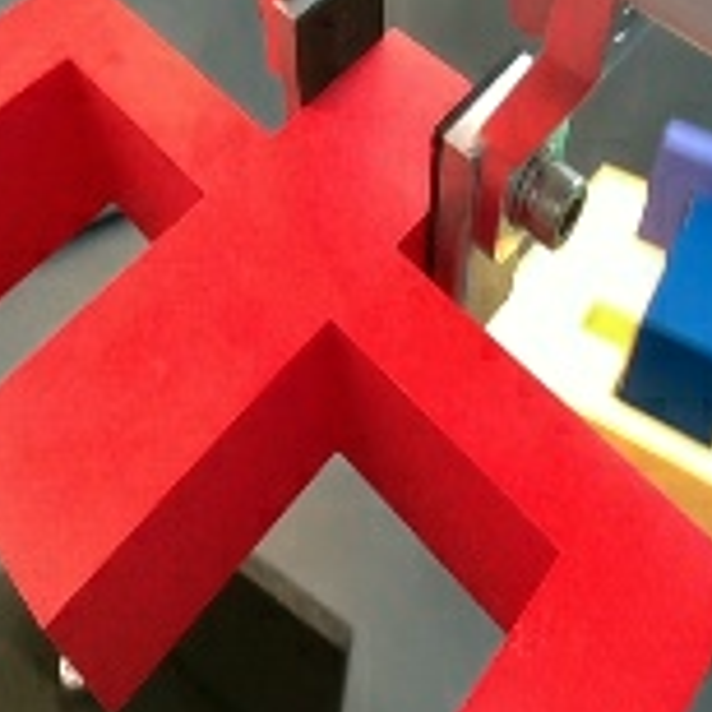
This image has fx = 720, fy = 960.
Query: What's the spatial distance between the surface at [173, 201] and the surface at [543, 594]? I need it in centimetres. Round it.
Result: About 9cm, straight-line.
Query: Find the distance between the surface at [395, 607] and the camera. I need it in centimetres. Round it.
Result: Somewhere near 26cm.
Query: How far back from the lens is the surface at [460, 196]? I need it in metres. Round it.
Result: The camera is 0.11m from the surface at [460, 196].
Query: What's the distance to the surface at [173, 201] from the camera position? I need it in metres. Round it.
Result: That's 0.14m.
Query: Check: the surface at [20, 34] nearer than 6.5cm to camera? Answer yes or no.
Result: no
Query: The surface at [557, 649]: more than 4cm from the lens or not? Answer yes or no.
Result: yes
